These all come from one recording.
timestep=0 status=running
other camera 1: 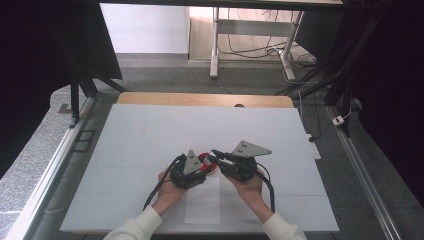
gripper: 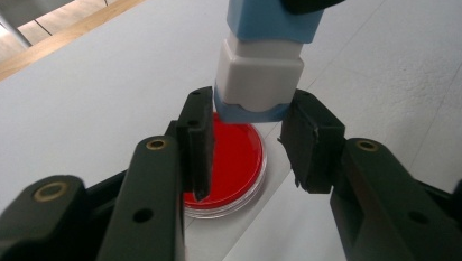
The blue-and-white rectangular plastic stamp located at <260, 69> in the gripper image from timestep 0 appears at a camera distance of 9 cm.
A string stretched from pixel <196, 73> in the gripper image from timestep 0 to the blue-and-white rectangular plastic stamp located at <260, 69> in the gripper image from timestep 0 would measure 17 cm.
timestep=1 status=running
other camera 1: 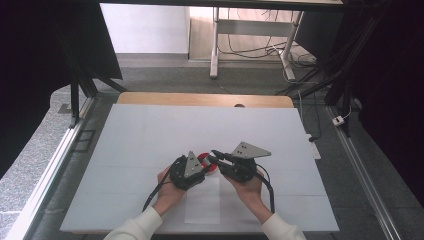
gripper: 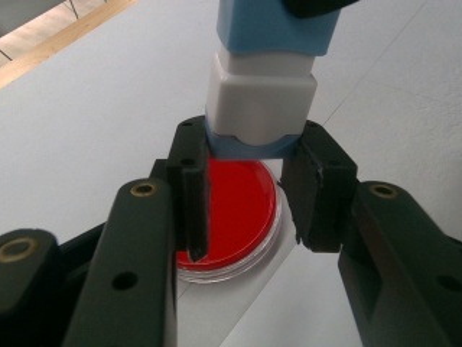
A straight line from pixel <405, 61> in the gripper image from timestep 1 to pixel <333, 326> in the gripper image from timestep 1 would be 20 cm long.
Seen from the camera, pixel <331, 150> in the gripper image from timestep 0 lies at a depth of 8 cm.
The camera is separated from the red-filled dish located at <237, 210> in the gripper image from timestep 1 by 17 cm.
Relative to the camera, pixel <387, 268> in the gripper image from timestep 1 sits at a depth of 6 cm.
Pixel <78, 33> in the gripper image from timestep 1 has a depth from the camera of 39 cm.
